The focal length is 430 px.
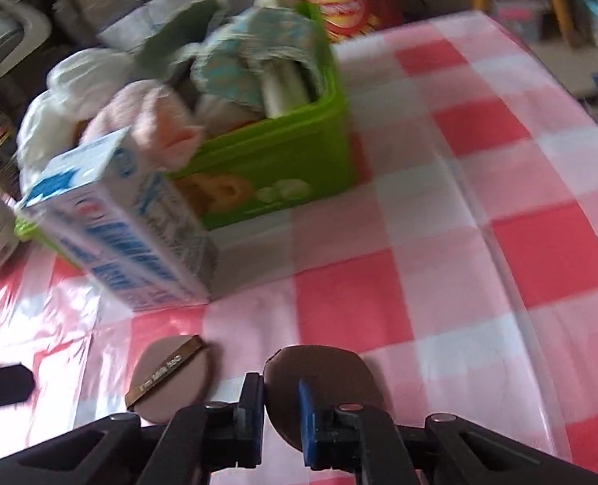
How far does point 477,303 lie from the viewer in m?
0.186

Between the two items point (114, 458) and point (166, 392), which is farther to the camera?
point (166, 392)

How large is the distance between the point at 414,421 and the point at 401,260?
0.084 metres

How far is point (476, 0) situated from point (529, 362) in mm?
903

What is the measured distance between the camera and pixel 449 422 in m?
0.085

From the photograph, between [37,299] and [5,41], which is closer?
[37,299]

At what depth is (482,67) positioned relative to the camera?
0.305 metres

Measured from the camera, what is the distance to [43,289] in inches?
12.60

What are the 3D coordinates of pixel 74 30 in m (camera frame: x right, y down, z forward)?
(-0.660, -0.660, 1.062)

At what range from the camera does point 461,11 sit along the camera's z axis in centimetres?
97.6

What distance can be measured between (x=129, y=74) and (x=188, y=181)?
0.102 metres

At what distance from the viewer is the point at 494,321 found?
177mm

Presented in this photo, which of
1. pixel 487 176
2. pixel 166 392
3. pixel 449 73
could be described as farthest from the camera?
pixel 449 73

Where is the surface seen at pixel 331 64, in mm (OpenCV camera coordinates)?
(20, -107, 242)

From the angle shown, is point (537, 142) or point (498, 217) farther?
point (537, 142)

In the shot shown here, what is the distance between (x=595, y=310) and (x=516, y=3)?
89.1 cm

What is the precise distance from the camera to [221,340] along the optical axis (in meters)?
0.222

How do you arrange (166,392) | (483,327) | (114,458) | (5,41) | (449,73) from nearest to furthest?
(114,458), (483,327), (166,392), (449,73), (5,41)

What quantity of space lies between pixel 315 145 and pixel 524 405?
6.58 inches

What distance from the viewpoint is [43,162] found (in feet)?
0.851

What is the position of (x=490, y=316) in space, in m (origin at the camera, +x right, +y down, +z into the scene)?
(0.087, 0.031, 0.179)

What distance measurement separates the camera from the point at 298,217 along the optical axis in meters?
0.261

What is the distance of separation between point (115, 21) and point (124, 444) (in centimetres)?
124.1
